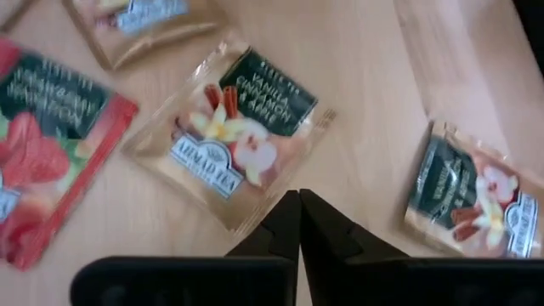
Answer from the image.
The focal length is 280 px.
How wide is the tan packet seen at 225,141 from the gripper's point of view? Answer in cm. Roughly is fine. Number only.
7
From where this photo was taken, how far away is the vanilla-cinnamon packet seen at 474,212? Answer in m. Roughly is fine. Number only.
0.14
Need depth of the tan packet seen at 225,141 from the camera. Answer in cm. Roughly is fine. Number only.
13
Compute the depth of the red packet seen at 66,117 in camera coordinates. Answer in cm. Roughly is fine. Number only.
12
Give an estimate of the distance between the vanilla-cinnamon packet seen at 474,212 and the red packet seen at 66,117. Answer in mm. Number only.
197
